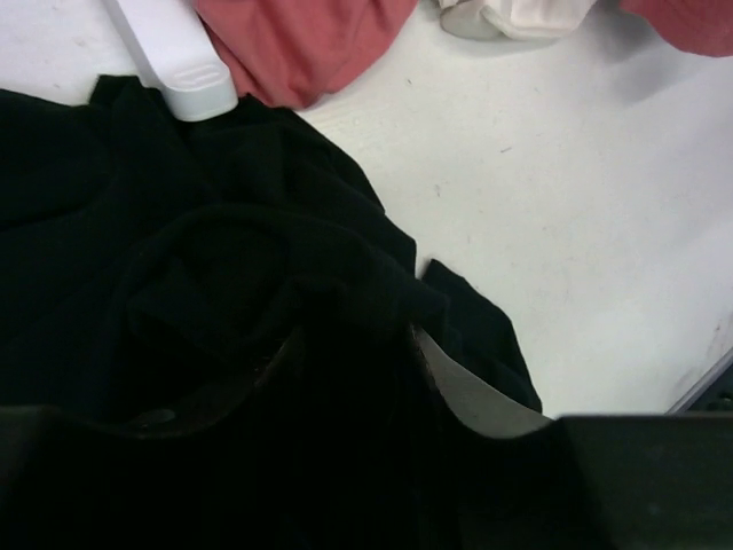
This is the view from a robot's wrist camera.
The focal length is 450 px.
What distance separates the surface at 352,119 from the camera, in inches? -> 9.8 in
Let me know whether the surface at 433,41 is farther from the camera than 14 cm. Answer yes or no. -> Yes
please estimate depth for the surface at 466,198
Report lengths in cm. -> 28.6 cm
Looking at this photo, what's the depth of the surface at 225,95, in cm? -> 19.6 cm
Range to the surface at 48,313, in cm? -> 16.3 cm
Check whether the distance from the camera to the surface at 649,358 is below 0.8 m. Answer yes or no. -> Yes
